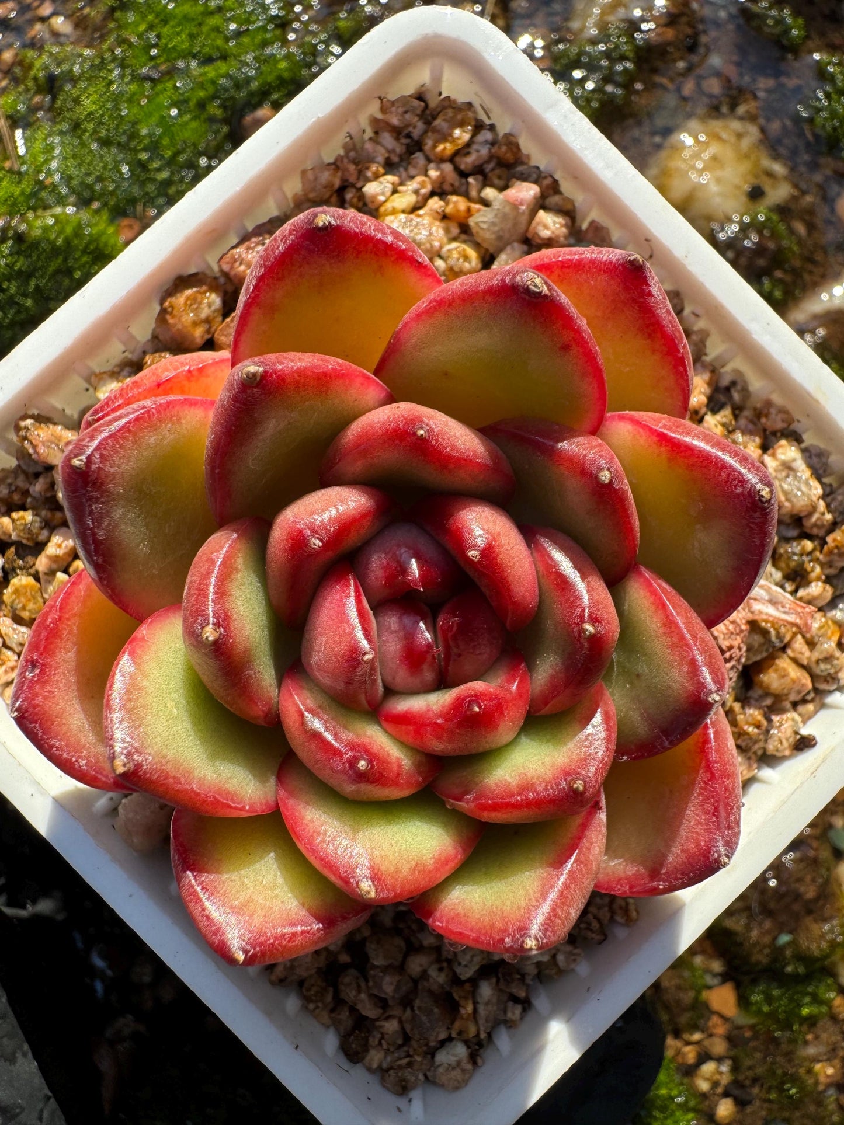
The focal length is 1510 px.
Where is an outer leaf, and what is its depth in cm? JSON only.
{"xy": [499, 354], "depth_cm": 13.4}
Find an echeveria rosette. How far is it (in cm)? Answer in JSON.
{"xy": [406, 596], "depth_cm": 13.7}
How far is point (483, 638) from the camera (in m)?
0.135
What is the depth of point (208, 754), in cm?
13.5
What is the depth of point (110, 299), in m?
0.168
